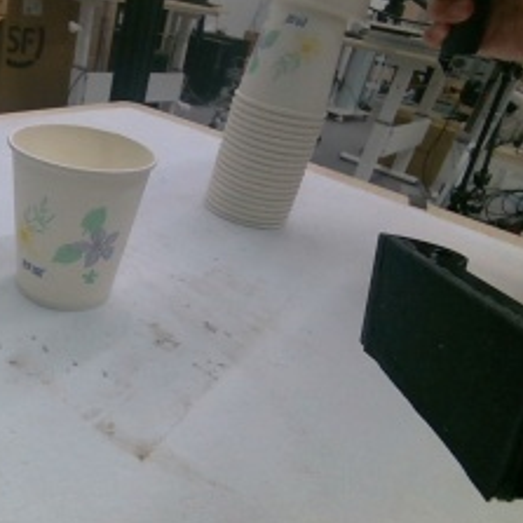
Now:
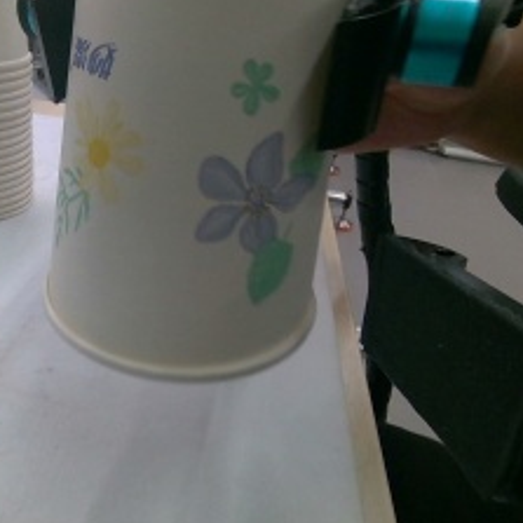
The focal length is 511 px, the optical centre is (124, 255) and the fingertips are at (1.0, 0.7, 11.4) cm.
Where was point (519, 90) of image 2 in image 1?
out of view
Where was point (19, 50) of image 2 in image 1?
[322, 109]
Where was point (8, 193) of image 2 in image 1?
[276, 210]
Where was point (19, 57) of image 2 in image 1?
[320, 113]
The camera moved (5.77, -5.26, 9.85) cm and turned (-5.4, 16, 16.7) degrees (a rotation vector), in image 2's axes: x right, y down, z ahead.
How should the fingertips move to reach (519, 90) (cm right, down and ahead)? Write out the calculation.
In image 1: out of view, so can't triangulate
Depth ≈ 21.0 cm
Right of the camera ≈ 16.4 cm
Down from the camera ≈ -6.9 cm
From the fingertips = (right, down, depth) − fingertips = (16.4, -6.9, 21.0) − (1.0, 0.7, 11.4) = (15.4, -7.6, 9.6) cm
Would the fingertips close on that exact spot? no
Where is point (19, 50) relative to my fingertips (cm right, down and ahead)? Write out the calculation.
In image 1: (322, 109)
Lens distortion: small
Corrected for the turn = (322, 109) rotated by (5.4, -16, -16.7) degrees = (121, 35)
Shift in x = 121 − 19 = 102 px
Pixels from centre = 121 − 124 = -3 px
Depth = (focal length × move right − pixels from centre × move ahead) / shift = (511 × 5.77 − (-3) × 9.85) / 102 = (2948.47 − (-29.55)) / 102 = 2978.02 / 102 = 29.2 cm
Right of the camera = (x − centre x) × depth / focal length = (19 − 124) × 29.2 / 511 = -6.0 cm
Down from the camera = (y − centre y) × depth / focal length = (50 − 255) × 29.2 / 511 = -11.7 cm
From the fingertips = (right, down, depth) − fingertips = (-6.0, -11.7, 29.2) − (1.0, 0.7, 11.4) = (-7.0, -12.4, 17.8) cm
Would the fingertips close on that exact spot? no
